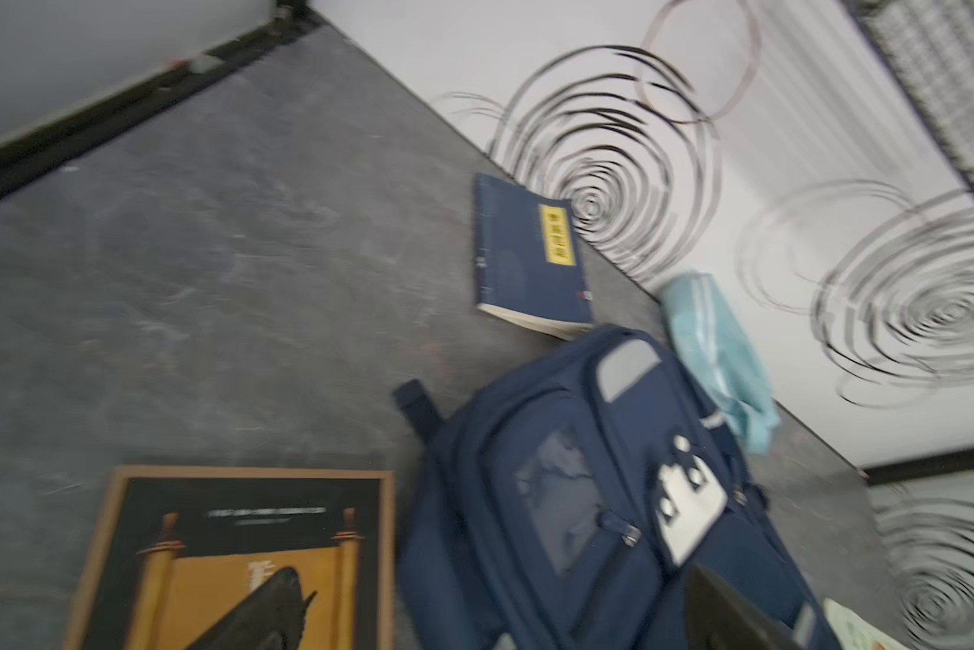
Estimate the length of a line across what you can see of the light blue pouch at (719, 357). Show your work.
Actual size ≈ 24.4 cm
Edge pixels: (674, 280), (769, 443)
Size in pixels = sqrt((769 - 674)^2 + (443 - 280)^2) = 189 px
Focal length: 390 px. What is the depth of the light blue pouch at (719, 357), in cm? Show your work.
Depth = focal length * actual size / size in pixels = 390 * 24.4 / 189 = 50.3 cm
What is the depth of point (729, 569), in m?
0.36
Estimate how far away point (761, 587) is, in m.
0.37
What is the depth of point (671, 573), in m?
0.33
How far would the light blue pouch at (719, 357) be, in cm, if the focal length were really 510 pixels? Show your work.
Depth = focal length * actual size / size in pixels = 510 * 24.4 / 189 = 65.8 cm
